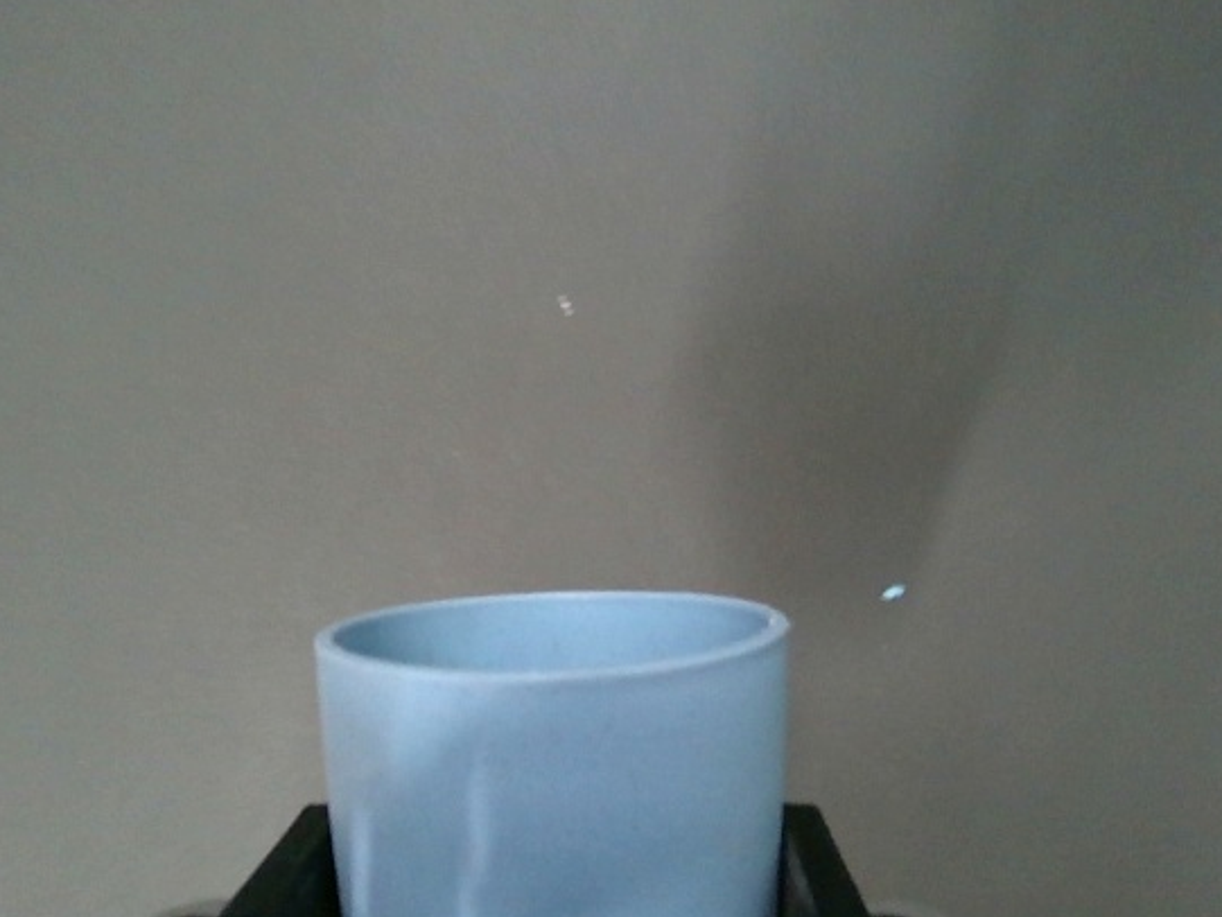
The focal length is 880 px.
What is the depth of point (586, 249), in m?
0.290
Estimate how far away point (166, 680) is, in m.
0.320
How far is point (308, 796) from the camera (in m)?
0.327
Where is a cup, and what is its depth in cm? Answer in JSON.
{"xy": [554, 764], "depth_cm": 10.9}
